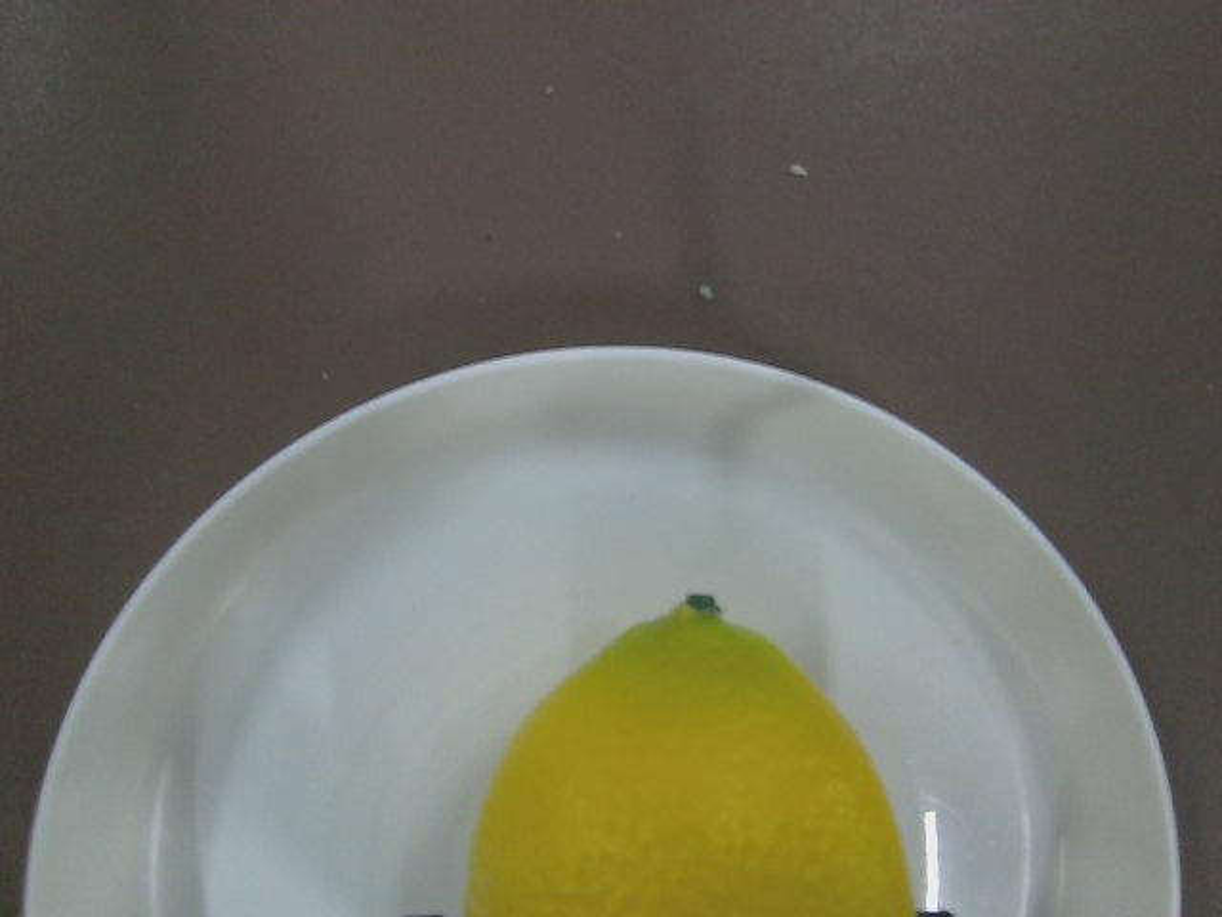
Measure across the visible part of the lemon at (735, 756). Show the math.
Physical size ≈ 5.9 cm
Edges: (505, 756), (867, 756)
Size in pixels = 867 − 505 = 362 px
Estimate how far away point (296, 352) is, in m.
0.156
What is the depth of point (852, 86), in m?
0.160
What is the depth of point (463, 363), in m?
0.157
